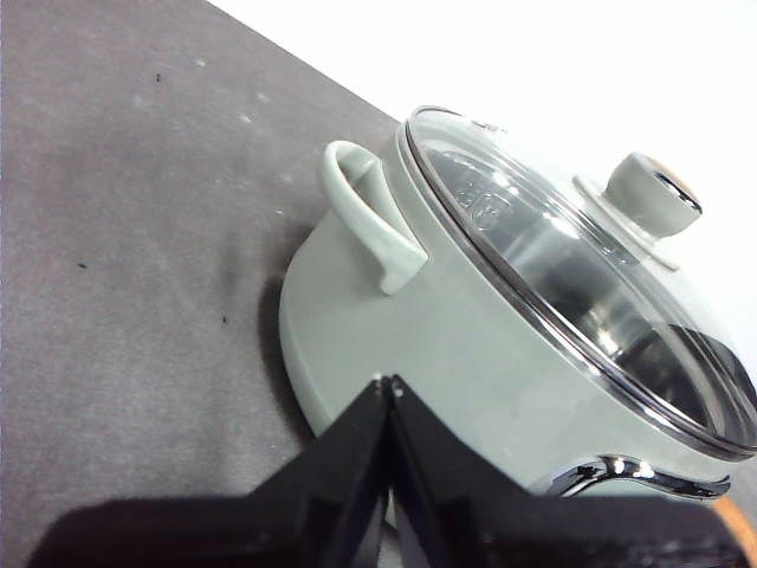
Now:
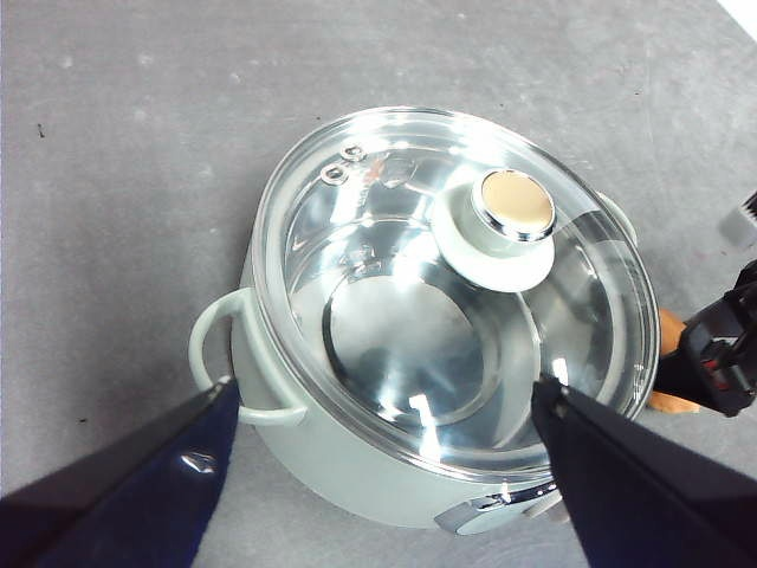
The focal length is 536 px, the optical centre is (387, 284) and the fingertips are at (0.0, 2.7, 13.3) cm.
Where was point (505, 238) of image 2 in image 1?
[669, 191]
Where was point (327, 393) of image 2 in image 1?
[469, 234]
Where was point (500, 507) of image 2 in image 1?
[630, 481]
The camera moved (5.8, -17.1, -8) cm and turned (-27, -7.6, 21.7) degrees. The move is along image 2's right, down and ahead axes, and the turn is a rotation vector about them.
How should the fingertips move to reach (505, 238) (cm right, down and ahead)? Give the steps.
Same point in image 1: (669, 191)
Lens distortion: small
Without the rotation = (669, 191) rotated by (27, 7.6, -21.7) degrees = (736, -312)
Parallax in y = -312 - 238 = -550 px
Pixels from centre = -312 - 284 = -596 px
Depth = (focal length * move down - pixels from centre * move ahead) / parallax = (536 * (-17.1) - (-596) * (-8)) / (-550) = (-9165.6 - 4768) / (-550) = -13933.6 / (-550) = 25.3 cm
Right of the camera = (x - centre x) * depth / focal length = (505 - 387) * 25.3 / 536 = 5.6 cm
Down from the camera = (y - centre y) * depth / focal length = (238 - 284) * 25.3 / 536 = -2.2 cm
From the fingertips = (right, down, depth) - fingertips = (5.6, -2.2, 25.3) - (0.0, 2.7, 13.3) = (5.6, -4.9, 12.0) cm
Is that point where the fingertips would close? no
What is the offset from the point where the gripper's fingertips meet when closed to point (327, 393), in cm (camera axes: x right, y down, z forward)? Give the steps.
Same point in image 1: (469, 234)
Lens distortion: small
Without the rotation = (469, 234) rotated by (27, 7.6, -21.7) degrees = (481, -107)
Parallax in y = -107 - 393 = -500 px
Pixels from centre = -107 - 284 = -391 px
Depth = (focal length * move down - pixels from centre * move ahead) / parallax = (536 * (-17.1) - (-391) * (-8)) / (-500) = (-9165.6 - 3128) / (-500) = -12293.6 / (-500) = 24.6 cm
Right of the camera = (x - centre x) * depth / focal length = (327 - 387) * 24.6 / 536 = -2.8 cm
Down from the camera = (y - centre y) * depth / focal length = (393 - 284) * 24.6 / 536 = 5.0 cm
From the fingertips = (right, down, depth) - fingertips = (-2.8, 5.0, 24.6) - (0.0, 2.7, 13.3) = (-2.8, 2.3, 11.3) cm
Is that point where the fingertips would close? no
